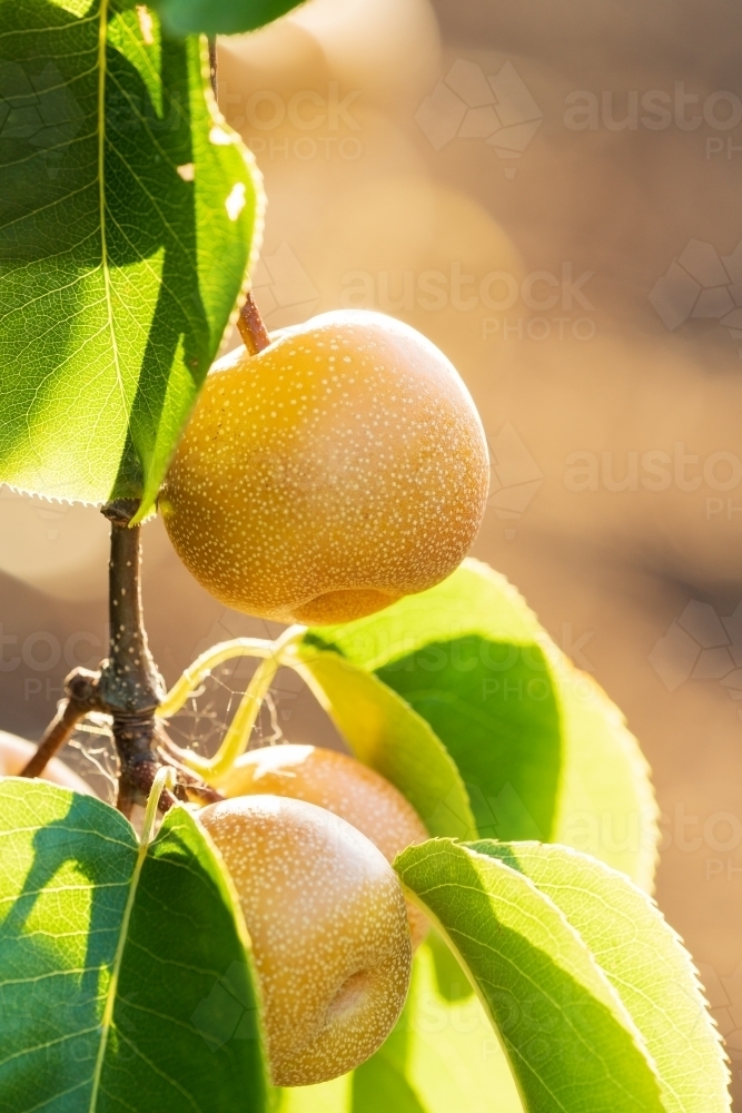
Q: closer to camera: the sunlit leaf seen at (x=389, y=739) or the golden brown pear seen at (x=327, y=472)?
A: golden brown pear
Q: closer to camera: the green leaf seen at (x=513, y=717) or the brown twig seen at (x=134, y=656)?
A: brown twig
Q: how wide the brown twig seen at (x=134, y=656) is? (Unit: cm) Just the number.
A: 0.8
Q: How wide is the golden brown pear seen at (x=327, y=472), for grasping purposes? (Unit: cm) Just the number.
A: 6.1
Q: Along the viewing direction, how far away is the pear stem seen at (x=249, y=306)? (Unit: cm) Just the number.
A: 35.7
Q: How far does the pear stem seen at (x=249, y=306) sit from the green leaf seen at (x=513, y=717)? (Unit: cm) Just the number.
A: 12.4
